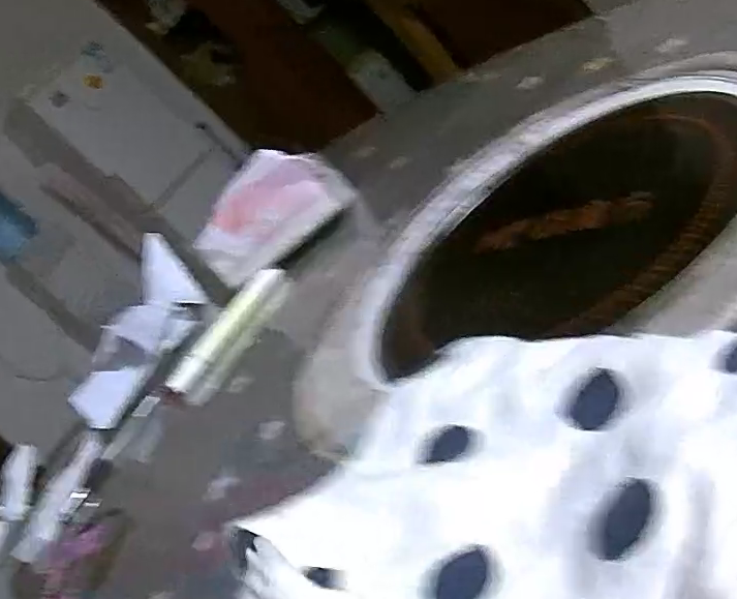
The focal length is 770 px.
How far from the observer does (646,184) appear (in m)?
0.361

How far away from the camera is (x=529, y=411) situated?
23.0cm

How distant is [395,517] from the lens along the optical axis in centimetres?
22.2

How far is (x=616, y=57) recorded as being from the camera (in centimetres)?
52.9

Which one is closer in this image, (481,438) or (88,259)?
(481,438)

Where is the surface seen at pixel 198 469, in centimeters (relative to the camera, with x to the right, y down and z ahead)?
(-10.7, 10.5, 46.5)

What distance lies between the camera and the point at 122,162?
135.76 inches

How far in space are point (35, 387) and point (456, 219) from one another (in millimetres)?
3467

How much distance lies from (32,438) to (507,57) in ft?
11.054

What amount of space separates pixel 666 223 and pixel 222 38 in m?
3.848

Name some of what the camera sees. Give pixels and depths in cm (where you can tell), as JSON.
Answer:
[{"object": "garment", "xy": [623, 521]}, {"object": "roll", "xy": [231, 330], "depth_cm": 63.5}, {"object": "tissue pack", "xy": [277, 206], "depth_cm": 64.3}]

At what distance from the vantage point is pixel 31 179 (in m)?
3.575

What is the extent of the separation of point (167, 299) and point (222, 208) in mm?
173

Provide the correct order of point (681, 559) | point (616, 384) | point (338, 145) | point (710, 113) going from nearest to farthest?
point (681, 559) < point (616, 384) < point (710, 113) < point (338, 145)

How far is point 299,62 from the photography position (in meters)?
3.789

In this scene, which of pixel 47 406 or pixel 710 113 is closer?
pixel 710 113

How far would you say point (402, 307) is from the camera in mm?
448

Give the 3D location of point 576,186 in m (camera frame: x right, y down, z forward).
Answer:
(0.113, -0.066, 0.412)
